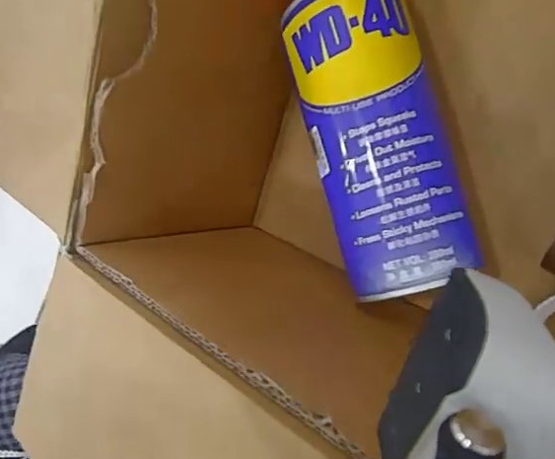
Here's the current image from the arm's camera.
In the comparison between the surface at x=121, y=260 and the surface at x=247, y=22, the closer to the camera is the surface at x=121, y=260.
The depth of the surface at x=417, y=87 is 0.25m.
A straight line from the surface at x=389, y=179 to the surface at x=181, y=124 would be 0.12m long.
The estimated distance from the surface at x=450, y=230 to the surface at x=247, y=22 is 0.16m.
The camera sees the surface at x=389, y=179 at a depth of 0.25m.
The range from the camera to the surface at x=552, y=309 is 0.24m.
In the real scene, the surface at x=552, y=309 and the surface at x=121, y=260 are separated by 0.22m, point to point.
